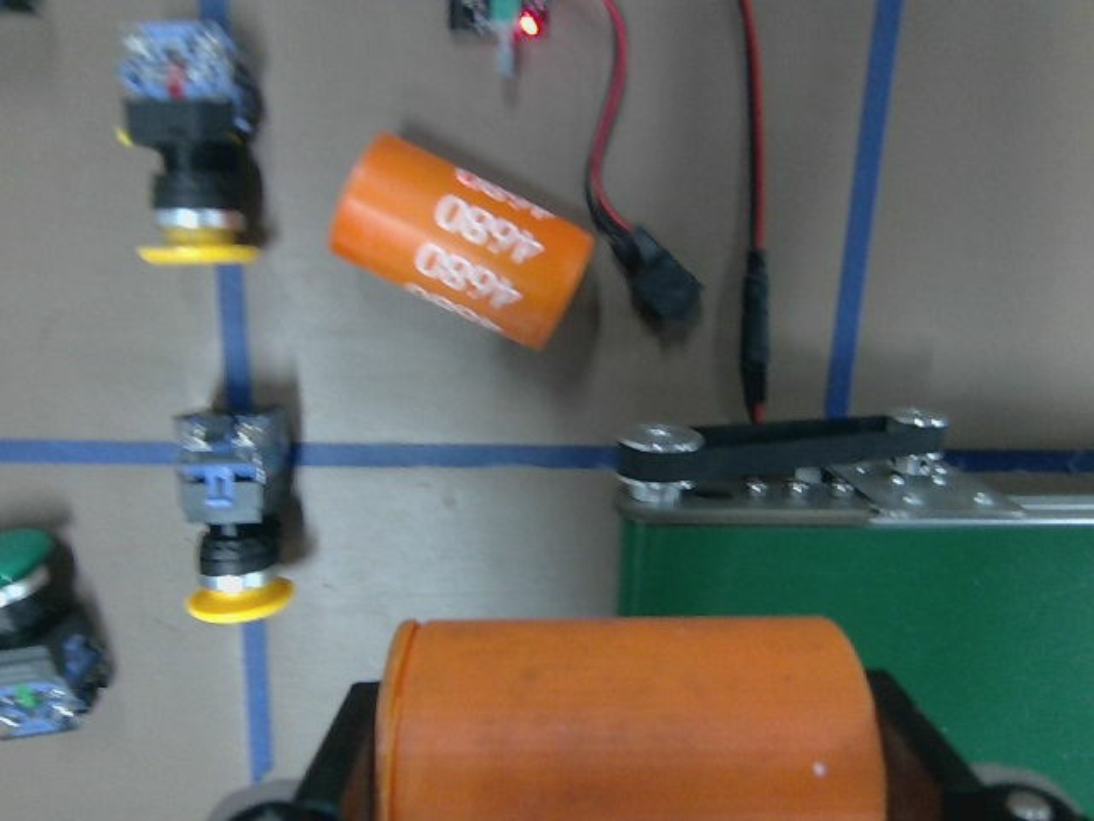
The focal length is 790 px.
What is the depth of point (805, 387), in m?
0.308
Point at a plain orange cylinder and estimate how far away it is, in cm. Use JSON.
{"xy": [636, 719], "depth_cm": 12.9}
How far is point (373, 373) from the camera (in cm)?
29.6
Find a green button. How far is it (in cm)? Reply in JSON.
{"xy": [24, 548], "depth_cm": 30.0}
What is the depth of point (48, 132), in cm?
26.7
